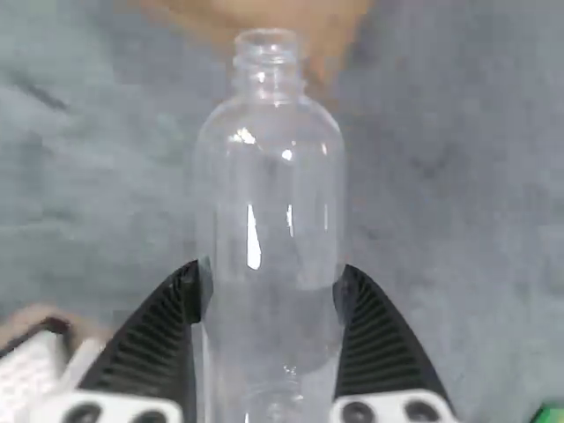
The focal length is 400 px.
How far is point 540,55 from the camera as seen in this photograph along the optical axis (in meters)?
0.24

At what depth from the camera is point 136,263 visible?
23.9 centimetres

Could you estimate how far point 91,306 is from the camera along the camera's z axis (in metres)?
0.24

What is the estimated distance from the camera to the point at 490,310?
281 mm

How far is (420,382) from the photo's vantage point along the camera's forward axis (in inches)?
3.31

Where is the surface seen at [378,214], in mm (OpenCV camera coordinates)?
(56, 1, 252)

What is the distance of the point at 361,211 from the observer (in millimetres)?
250

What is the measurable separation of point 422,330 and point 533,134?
148 millimetres

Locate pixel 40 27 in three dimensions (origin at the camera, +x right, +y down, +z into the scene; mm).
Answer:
(-131, -98, 209)

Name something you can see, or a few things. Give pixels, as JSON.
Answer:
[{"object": "clear bottle", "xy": [269, 219]}]

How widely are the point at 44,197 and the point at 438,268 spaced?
24.6 cm

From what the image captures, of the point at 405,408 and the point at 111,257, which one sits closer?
the point at 405,408

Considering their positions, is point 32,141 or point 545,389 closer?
point 32,141

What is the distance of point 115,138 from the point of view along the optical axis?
223 millimetres

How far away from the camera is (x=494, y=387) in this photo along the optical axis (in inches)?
11.73

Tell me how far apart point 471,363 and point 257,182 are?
241mm

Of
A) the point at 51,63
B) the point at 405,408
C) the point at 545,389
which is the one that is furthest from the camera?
the point at 545,389

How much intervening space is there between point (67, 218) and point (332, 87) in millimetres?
171
